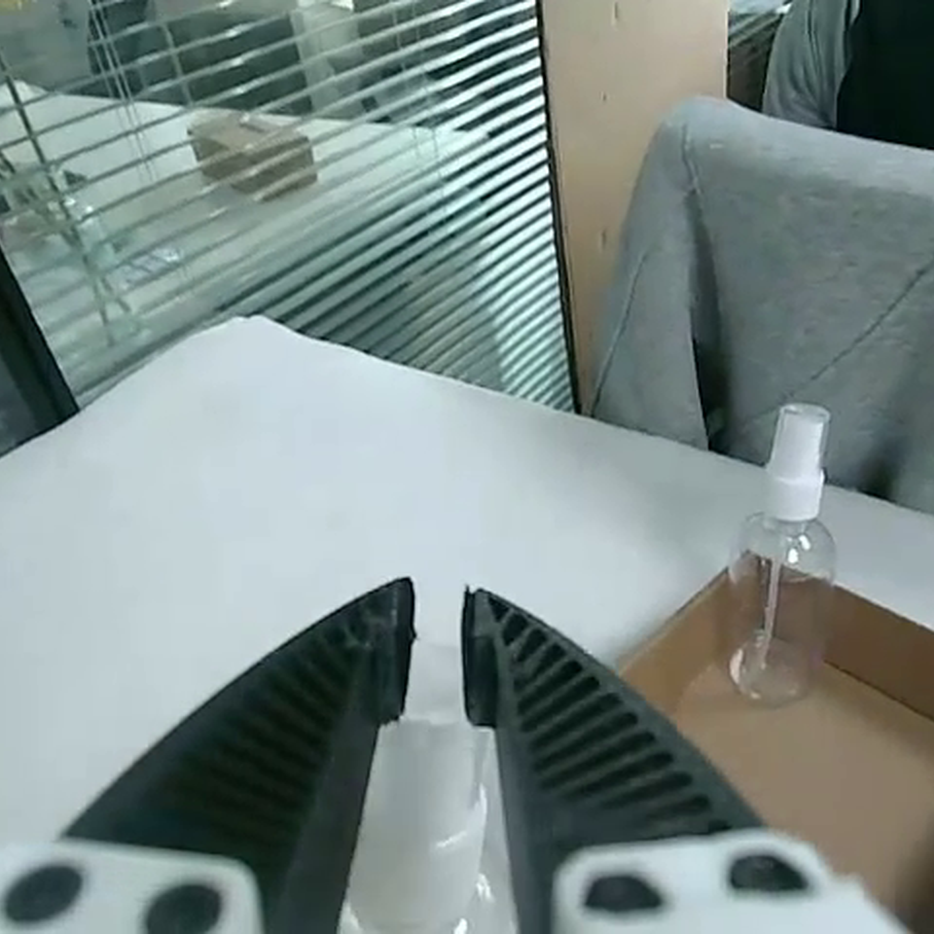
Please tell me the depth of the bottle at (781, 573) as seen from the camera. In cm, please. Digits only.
34.3
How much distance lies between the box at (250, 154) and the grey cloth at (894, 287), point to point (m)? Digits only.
0.595
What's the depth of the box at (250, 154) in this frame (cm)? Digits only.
79.5
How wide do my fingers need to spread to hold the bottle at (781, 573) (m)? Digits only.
0.038
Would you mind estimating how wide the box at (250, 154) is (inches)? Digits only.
2.6
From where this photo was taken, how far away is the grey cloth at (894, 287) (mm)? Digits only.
397
